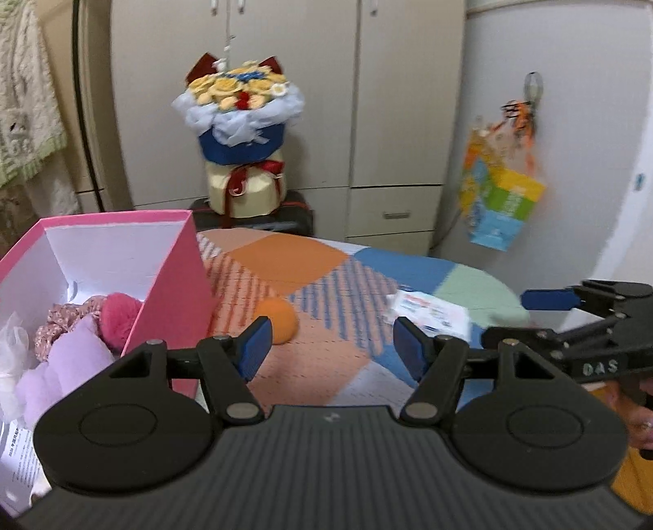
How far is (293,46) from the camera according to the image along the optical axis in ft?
2.196

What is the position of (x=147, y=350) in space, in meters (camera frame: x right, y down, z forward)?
(-0.058, 0.032, 0.081)

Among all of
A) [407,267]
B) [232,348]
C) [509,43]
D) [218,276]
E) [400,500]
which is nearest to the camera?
[400,500]

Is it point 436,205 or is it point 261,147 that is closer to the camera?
point 261,147

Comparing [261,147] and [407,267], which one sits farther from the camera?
[261,147]

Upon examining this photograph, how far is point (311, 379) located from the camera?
235 millimetres

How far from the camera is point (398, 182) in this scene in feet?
3.185

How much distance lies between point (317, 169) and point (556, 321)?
0.762m

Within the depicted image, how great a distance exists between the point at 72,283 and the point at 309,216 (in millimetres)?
593

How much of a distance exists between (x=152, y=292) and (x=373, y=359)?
186mm

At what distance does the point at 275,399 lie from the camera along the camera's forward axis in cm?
21.7

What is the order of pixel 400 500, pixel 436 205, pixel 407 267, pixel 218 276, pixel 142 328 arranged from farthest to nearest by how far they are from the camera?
1. pixel 436 205
2. pixel 407 267
3. pixel 218 276
4. pixel 142 328
5. pixel 400 500

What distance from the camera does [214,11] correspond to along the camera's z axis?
56.3 centimetres

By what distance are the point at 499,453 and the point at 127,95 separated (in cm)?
96.1

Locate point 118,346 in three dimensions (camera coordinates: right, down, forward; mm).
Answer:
(-172, 78, 197)

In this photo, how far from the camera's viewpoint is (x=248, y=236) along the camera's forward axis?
43.4 centimetres

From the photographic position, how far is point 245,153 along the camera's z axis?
584 millimetres

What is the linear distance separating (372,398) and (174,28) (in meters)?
0.900

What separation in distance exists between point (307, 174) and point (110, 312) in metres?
0.755

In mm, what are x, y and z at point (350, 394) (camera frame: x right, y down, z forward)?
(17, 114, 222)

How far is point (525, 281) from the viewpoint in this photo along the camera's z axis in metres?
0.620

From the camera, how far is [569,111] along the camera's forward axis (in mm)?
427
